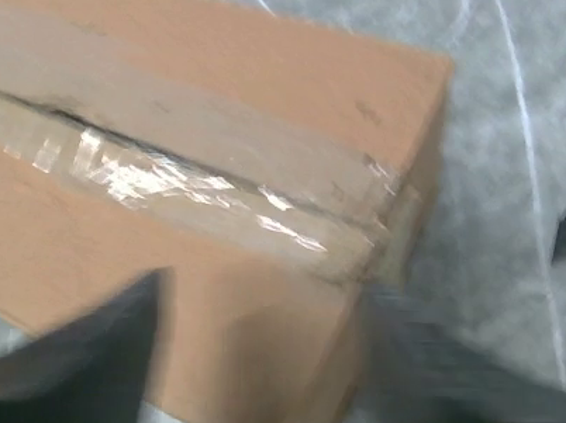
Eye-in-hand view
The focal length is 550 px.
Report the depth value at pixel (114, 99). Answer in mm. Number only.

233

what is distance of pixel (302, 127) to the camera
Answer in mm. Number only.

209

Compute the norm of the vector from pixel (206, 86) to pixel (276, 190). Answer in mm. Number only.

60

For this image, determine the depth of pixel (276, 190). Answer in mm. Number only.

199

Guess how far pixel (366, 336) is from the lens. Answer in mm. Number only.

126

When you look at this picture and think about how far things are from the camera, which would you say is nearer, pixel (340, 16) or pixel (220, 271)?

pixel (220, 271)

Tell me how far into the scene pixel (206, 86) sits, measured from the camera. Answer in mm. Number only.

227

